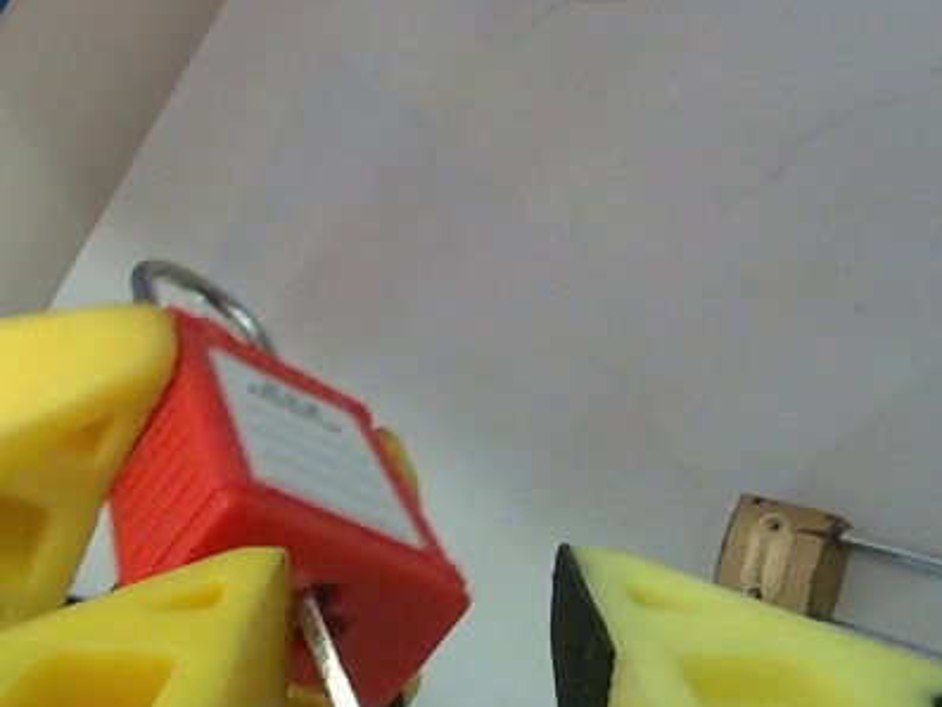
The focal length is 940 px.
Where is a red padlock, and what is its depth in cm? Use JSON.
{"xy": [252, 456], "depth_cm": 10.4}
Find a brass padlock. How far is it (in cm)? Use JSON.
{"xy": [784, 556], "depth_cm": 22.2}
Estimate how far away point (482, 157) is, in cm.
40.2
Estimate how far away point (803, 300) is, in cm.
26.3
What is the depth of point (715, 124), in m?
0.315
